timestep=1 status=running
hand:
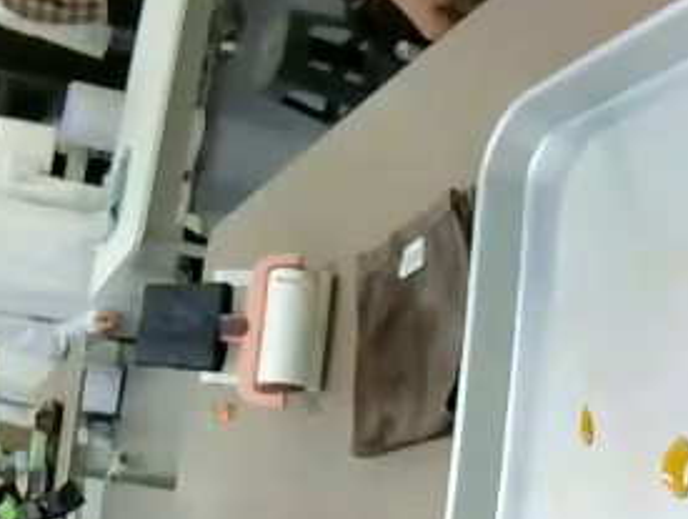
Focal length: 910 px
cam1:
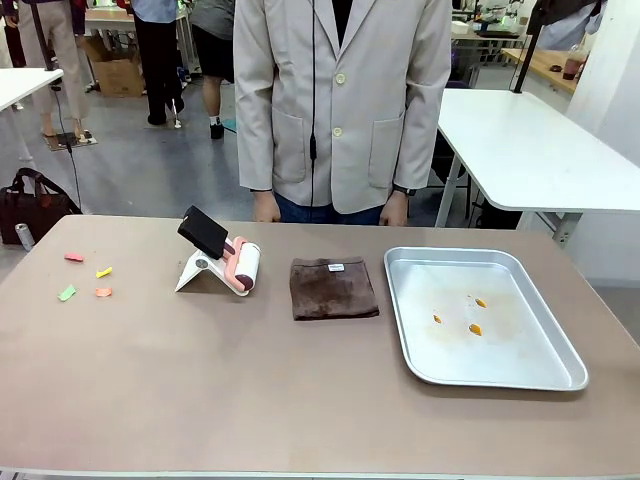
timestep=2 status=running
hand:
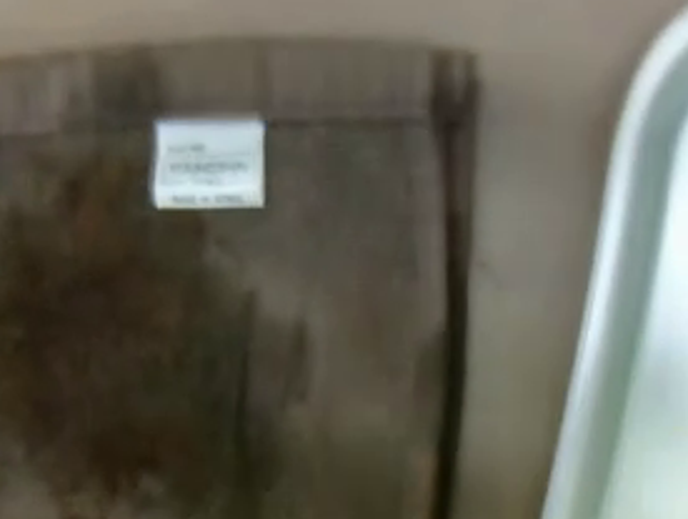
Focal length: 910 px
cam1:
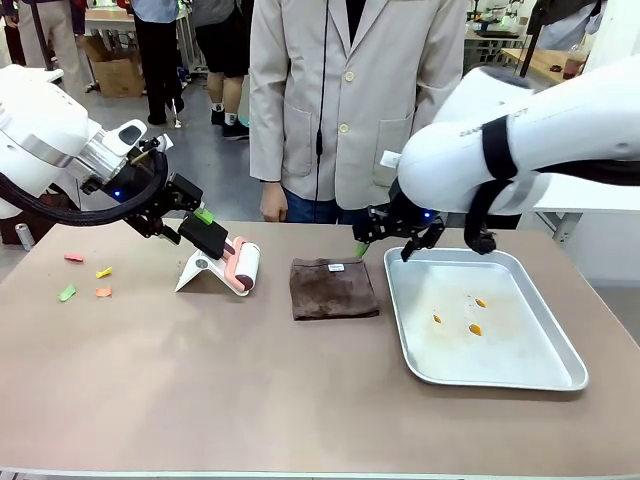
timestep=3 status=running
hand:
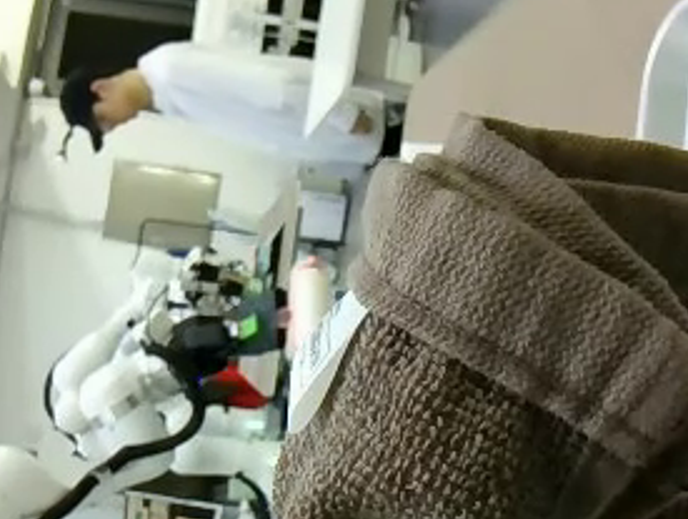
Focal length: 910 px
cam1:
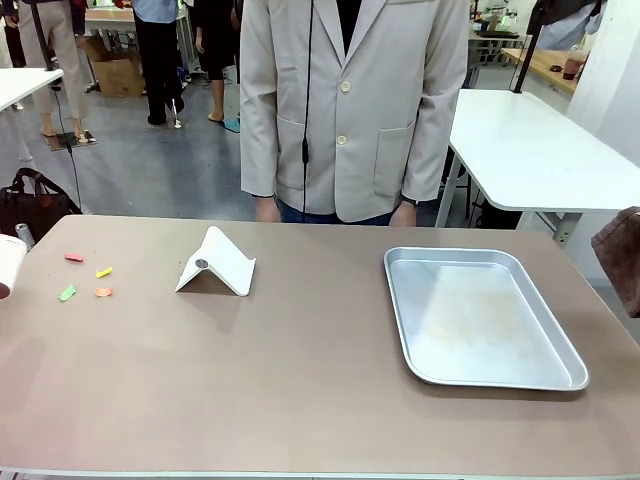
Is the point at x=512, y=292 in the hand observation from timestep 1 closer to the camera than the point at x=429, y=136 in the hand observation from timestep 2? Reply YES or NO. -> NO.
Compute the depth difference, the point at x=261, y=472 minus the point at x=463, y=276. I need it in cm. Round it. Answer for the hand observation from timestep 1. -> 30 cm.
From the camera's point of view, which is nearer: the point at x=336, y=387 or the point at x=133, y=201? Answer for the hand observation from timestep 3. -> The point at x=336, y=387.
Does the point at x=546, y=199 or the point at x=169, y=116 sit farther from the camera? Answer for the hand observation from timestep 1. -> The point at x=169, y=116.
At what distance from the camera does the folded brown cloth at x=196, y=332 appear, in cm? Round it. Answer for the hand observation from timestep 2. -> 25 cm.
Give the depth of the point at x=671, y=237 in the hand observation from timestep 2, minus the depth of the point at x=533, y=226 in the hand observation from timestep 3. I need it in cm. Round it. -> 11 cm.
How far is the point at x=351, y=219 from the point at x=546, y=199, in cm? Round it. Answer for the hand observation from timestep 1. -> 30 cm.
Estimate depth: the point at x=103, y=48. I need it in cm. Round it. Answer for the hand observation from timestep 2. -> 25 cm.
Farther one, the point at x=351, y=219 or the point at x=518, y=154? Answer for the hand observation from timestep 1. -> The point at x=351, y=219.
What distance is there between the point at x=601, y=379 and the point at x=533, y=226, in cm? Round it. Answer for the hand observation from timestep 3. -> 2 cm.
